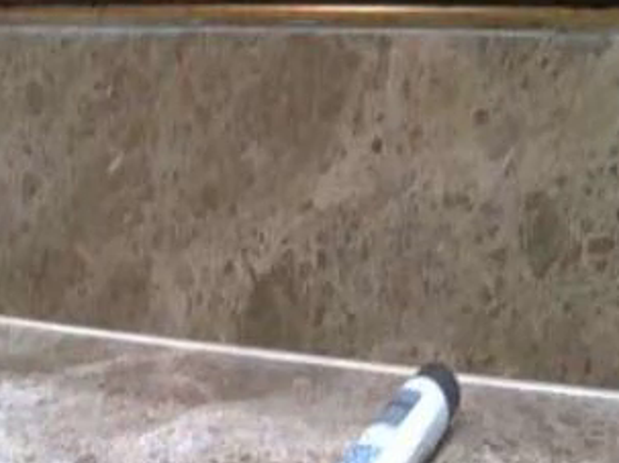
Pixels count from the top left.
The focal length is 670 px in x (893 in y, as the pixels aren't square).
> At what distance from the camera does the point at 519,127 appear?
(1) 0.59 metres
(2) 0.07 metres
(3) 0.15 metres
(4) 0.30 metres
(4) 0.30 metres
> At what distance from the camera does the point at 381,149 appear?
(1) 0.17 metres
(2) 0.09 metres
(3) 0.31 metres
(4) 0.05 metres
(3) 0.31 metres
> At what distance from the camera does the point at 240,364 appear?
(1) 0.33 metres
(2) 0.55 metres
(1) 0.33 metres
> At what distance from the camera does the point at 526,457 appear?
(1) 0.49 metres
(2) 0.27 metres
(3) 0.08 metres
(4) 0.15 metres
(2) 0.27 metres
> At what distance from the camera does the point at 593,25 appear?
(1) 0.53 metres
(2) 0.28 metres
(2) 0.28 metres
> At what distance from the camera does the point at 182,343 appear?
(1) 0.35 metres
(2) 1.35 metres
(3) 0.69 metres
(1) 0.35 metres
